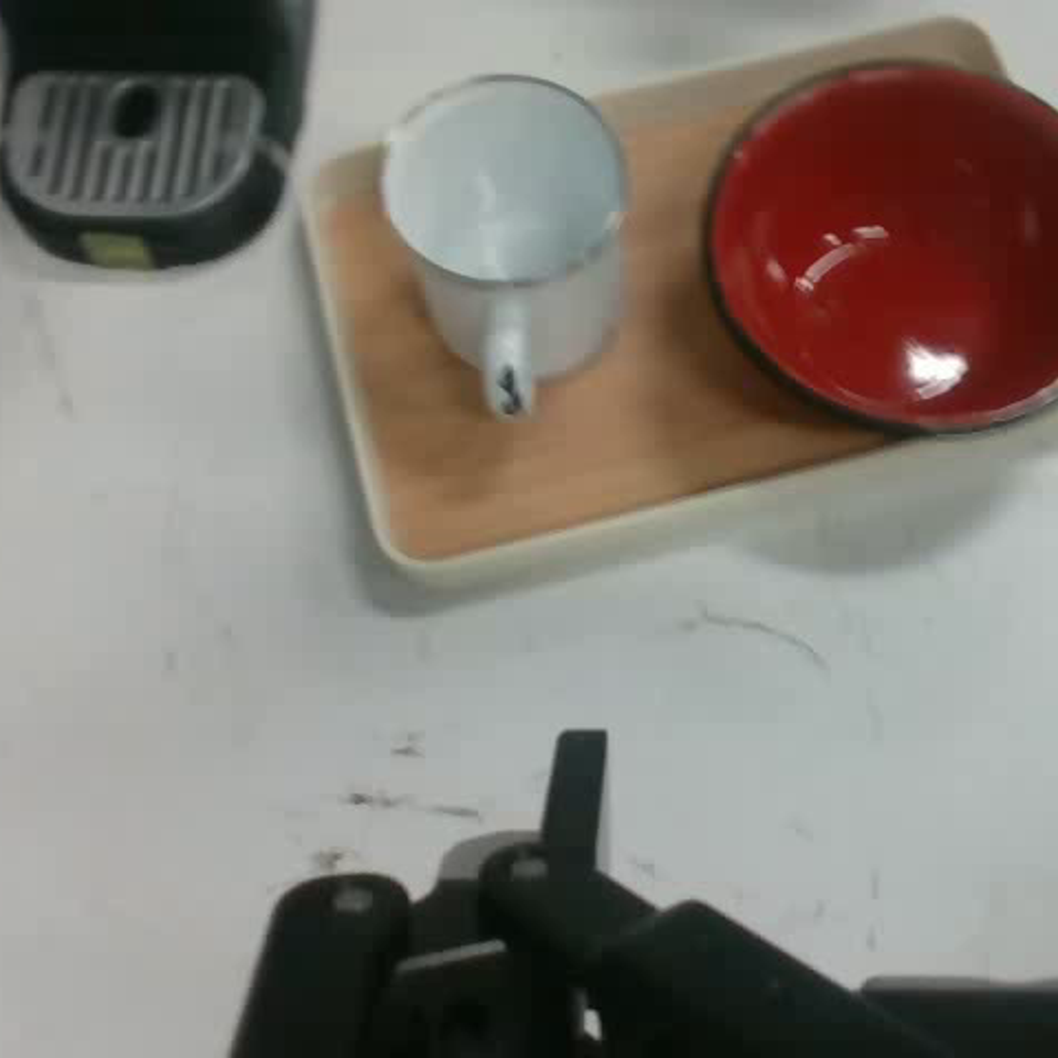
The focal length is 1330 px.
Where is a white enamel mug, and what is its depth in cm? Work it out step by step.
Location: (505, 219)
Edges: (463, 85), (582, 363)
Size in pixels = sqrt((582 - 463)^2 + (363 - 85)^2) = 302 px
Physical size ≈ 10.7 cm
Depth = focal length * physical size / size in pixels = 1330 * 10.7 / 302 = 47.1 cm
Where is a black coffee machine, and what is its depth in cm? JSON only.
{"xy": [133, 111], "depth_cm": 53.8}
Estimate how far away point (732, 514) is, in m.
0.500
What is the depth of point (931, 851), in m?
0.464
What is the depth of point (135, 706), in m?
0.476
